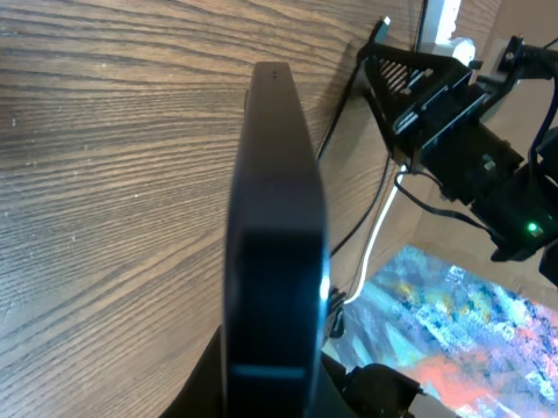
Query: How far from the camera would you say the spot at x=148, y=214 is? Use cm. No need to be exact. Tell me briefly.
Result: Estimated at 23 cm.
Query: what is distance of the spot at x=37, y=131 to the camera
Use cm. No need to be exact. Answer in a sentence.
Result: That's 16 cm.
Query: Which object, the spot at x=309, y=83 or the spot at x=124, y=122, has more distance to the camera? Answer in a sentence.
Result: I'd go with the spot at x=309, y=83.
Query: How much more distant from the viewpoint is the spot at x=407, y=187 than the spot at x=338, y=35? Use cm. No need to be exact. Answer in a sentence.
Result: I'd say 37 cm.
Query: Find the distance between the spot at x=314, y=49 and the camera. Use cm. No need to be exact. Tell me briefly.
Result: Estimated at 31 cm.
